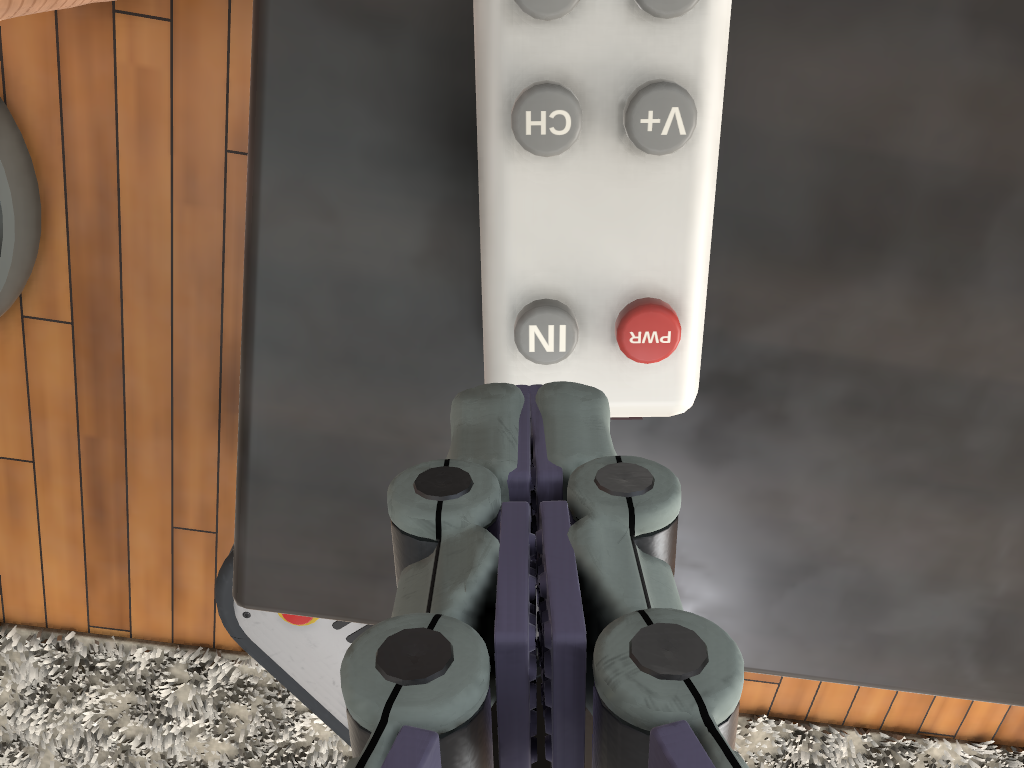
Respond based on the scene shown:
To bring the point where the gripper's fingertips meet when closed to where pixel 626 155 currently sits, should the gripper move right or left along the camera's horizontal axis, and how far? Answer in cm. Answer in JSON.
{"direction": "right", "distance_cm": 2.0}

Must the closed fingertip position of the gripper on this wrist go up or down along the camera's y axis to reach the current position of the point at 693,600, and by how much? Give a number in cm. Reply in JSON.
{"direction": "down", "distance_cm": 4.4}

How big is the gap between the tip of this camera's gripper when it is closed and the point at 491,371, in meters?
0.072

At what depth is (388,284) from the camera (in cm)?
21.7

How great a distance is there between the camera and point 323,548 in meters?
0.251

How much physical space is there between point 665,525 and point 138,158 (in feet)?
3.258

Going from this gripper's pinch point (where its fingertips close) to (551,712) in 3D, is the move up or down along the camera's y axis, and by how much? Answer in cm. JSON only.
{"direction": "down", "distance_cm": 2.0}

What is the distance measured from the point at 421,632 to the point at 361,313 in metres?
0.136

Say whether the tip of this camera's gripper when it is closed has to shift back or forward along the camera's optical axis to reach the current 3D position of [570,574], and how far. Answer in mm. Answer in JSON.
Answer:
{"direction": "back", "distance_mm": 35}

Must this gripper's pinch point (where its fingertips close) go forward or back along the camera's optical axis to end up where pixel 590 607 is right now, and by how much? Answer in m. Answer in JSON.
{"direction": "back", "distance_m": 0.032}

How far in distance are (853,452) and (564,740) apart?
0.160 m

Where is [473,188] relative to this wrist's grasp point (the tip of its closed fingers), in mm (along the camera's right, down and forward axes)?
(-12, -61, 68)

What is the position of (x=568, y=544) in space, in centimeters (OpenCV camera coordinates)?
(0.7, 1.9, 10.9)

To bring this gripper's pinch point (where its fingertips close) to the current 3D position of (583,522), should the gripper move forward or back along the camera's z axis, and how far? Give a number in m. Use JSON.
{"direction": "back", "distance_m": 0.026}

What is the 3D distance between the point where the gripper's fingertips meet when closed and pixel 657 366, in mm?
75

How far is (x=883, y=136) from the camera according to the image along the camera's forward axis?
202mm

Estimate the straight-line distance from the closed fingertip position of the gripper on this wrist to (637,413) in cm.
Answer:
7.7

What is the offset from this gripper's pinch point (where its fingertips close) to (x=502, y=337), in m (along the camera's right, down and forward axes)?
(-0.005, -0.027, 0.063)

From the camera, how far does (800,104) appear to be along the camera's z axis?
0.652 ft

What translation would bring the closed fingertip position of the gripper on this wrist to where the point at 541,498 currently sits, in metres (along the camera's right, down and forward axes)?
(0.001, -0.001, -0.013)
